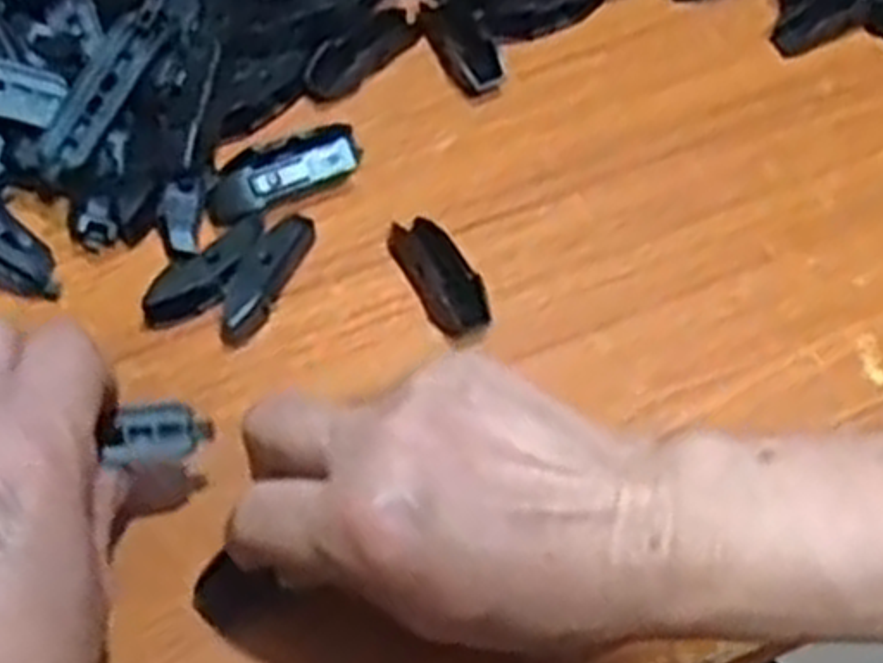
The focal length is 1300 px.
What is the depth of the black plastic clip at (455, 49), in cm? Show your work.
Edge pixels: (421, 1), (497, 91)
Actual size: about 4.5 cm
Size in pixels = sqrt((497 - 421)^2 + (91 - 1)^2) = 118 px
Distance from the camera = focal length * actual size / size in pixels = 1300 * 4.5 / 118 = 49.6 cm
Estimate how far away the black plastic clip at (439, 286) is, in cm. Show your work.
Edge pixels: (413, 219), (481, 333)
Actual size: about 4.7 cm
Size in pixels = sqrt((481 - 413)^2 + (333 - 219)^2) = 133 px
Distance from the camera = focal length * actual size / size in pixels = 1300 * 4.7 / 133 = 45.9 cm
